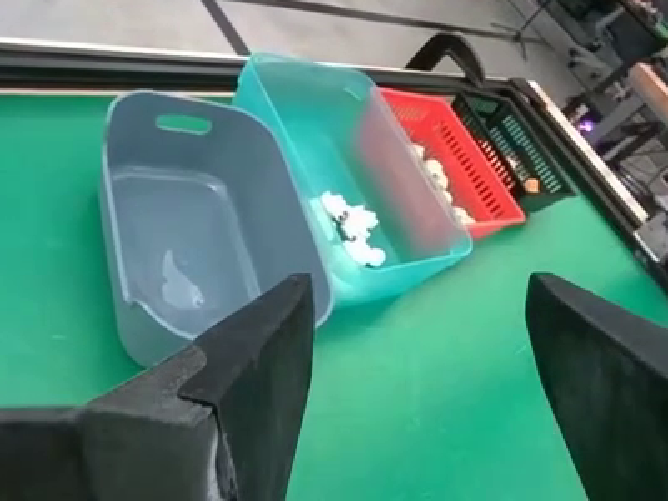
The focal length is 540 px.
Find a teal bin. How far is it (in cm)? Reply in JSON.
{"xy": [320, 104], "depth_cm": 46.3}
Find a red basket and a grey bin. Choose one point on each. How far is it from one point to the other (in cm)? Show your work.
Red basket: pixel (430, 124), depth ≈ 54.9 cm
Grey bin: pixel (205, 223), depth ≈ 34.5 cm
Difference in the image plane ≈ 19.1 cm
Depth difference = 54.9 − 34.5 = 20.4 cm
Distance = √(difference in the image plane² + depth difference²) = √(19.1² + 20.4²) = 27.9 cm
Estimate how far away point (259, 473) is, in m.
0.07
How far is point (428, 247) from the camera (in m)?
0.42
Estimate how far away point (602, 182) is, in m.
0.83
